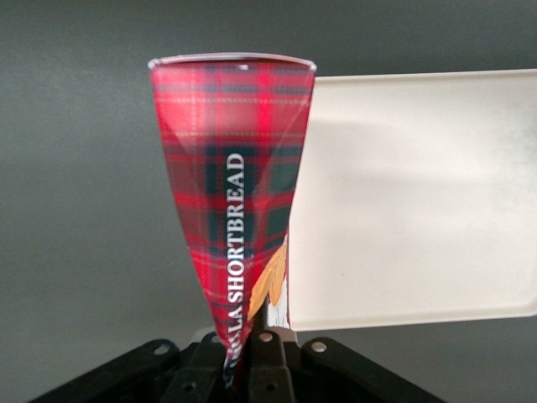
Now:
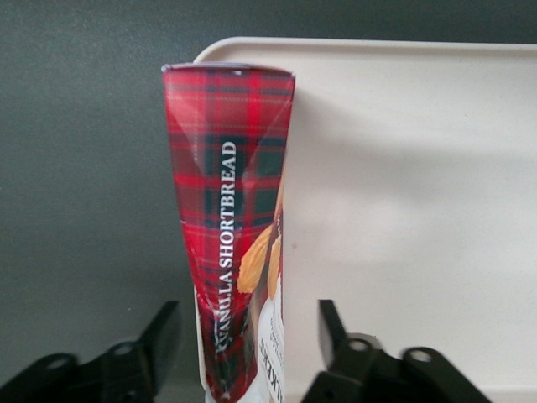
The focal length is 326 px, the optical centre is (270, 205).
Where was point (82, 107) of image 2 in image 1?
[141, 127]
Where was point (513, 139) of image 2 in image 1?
[417, 132]
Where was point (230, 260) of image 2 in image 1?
moved
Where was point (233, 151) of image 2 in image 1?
moved
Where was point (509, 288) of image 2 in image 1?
[431, 234]
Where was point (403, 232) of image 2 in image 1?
[352, 197]
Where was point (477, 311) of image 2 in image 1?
[411, 252]
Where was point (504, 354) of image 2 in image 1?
[436, 284]
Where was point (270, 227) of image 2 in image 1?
moved
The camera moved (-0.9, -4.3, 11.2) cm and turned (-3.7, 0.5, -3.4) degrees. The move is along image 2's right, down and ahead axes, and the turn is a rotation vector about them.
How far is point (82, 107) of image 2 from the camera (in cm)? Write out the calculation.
In image 1: (141, 127)
Lens distortion: small
With the camera's turn undone = (141, 127) rotated by (3.7, -0.5, 3.4) degrees = (141, 96)
Disparity in x = 141 - 82 = 59 px
Pixels from centre = 141 - 270 = -129 px
Depth = (focal length * move right - pixels from centre * move ahead) / disparity = (326 * (-0.9) - (-129) * 11.2) / 59 = (-293.4 - (-1444.8)) / 59 = 1151.4 / 59 = 19.5 cm
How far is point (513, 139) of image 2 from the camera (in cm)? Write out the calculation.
In image 1: (417, 132)
Lens distortion: small
With the camera's turn undone = (417, 132) rotated by (3.7, -0.5, 3.4) degrees = (421, 119)
Disparity in x = 421 - 513 = -92 px
Pixels from centre = 421 - 270 = 151 px
Depth = (focal length * move right - pixels from centre * move ahead) / disparity = (326 * (-0.9) - 151 * 11.2) / (-92) = (-293.4 - 1691.2) / (-92) = -1984.6 / (-92) = 21.6 cm
